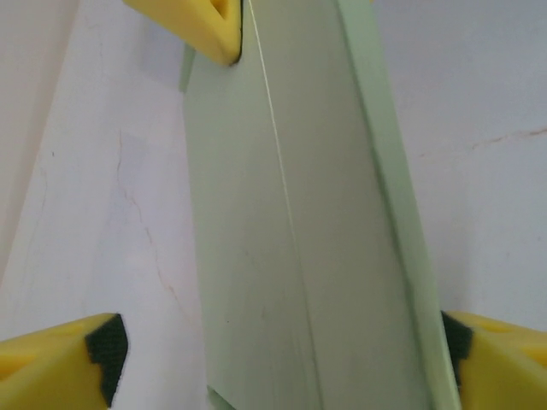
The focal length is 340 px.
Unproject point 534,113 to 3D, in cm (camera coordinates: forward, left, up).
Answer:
(15.6, -12.2, 4.3)

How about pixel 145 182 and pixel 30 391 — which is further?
pixel 145 182

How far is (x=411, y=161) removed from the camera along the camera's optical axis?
184mm

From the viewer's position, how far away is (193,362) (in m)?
0.242

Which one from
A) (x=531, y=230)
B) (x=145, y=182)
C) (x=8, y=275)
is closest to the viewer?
(x=531, y=230)

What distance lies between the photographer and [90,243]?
35.7 centimetres

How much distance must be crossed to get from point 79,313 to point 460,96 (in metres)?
0.381

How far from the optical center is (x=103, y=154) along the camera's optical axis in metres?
0.380

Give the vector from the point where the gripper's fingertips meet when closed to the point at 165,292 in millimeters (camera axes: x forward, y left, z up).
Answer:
(181, 91, -37)

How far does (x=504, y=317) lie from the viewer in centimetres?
14.7

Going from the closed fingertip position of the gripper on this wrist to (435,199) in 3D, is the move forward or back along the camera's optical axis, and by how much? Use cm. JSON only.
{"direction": "forward", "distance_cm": 7.9}

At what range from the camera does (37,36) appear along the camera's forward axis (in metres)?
0.490

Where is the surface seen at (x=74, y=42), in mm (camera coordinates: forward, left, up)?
(498, 298, 243)

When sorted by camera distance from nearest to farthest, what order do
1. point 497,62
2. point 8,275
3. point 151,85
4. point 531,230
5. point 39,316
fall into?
point 531,230, point 497,62, point 151,85, point 39,316, point 8,275

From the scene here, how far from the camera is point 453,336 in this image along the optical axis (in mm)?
84

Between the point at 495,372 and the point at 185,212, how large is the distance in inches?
9.69

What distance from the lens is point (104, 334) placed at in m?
0.084

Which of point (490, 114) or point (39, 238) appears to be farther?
point (39, 238)

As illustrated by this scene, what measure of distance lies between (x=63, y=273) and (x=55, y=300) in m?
0.030

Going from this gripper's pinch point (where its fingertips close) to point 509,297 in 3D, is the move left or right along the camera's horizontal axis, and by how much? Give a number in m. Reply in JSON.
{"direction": "right", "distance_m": 0.103}

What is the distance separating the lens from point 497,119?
0.164 m

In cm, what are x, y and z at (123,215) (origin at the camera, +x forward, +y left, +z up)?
(33.2, 14.9, -1.1)

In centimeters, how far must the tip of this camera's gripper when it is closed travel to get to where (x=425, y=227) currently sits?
11.3

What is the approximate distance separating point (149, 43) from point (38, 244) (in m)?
0.288

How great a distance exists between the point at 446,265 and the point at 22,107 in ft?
1.885

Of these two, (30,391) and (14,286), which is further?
(14,286)

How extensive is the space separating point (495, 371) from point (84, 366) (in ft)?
0.294
